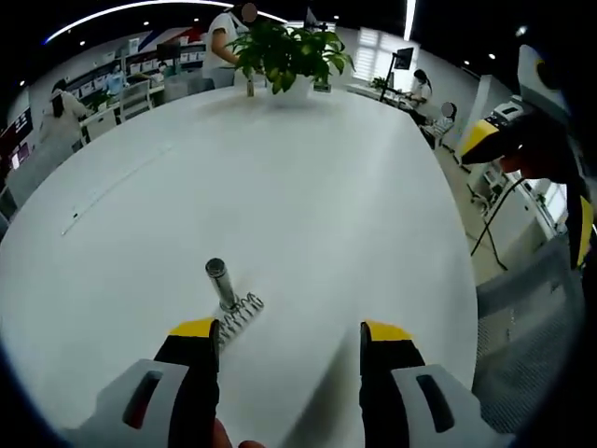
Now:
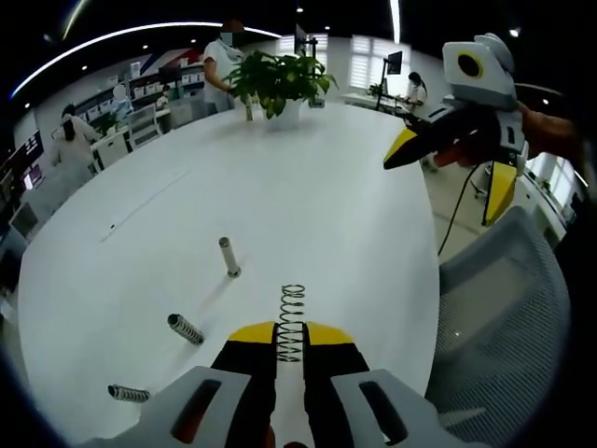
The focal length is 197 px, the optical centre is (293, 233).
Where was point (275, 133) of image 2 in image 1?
[280, 110]
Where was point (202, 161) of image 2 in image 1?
[193, 136]
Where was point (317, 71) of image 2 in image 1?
[334, 49]
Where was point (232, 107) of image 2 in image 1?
[231, 84]
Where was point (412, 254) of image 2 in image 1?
[453, 274]
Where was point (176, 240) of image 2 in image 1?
[148, 242]
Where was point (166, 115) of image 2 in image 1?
[160, 91]
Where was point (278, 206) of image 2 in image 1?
[292, 200]
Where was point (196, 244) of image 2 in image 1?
[174, 250]
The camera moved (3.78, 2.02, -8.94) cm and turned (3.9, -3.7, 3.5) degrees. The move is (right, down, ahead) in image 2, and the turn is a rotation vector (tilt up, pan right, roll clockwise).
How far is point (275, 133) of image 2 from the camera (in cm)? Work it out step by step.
Match in image 1: (280, 110)
Lens distortion: too large to triangulate
Estimated depth ~ 64.9 cm
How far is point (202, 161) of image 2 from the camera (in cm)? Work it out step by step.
Match in image 1: (193, 136)
Lens distortion: too large to triangulate
Estimated depth ~ 47.7 cm
